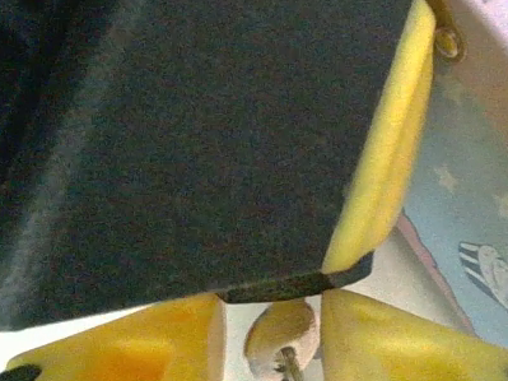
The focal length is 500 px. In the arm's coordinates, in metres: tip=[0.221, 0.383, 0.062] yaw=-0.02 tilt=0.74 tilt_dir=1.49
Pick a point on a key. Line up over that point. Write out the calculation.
Key: at (285, 345)
Spot straight below the gripper: (273, 314)
Gap right in the picture ≈ 0.002 m
Gap up in the picture ≈ -0.006 m
Picture right, in the arm's axes = (cos(yaw), sin(yaw)) = (cos(-0.02), sin(-0.02)) = (1.000, -0.020)
Picture up, in the arm's axes = (-sin(yaw), cos(yaw)) = (0.020, 1.000)
Move = gap right · picture right + gap up · picture up = 0.002 · (1.000, -0.020) + (-0.006) · (0.020, 1.000) = (0.002, -0.006) m
New position = tip + move = (0.221, 0.383) + (0.002, -0.006) = (0.223, 0.377) m
Length of the move = √(0.002² + (-0.006)²) = 0.006 m
Lined up before moving (within 0.02 m)? 0.006 < 0.02, so yes
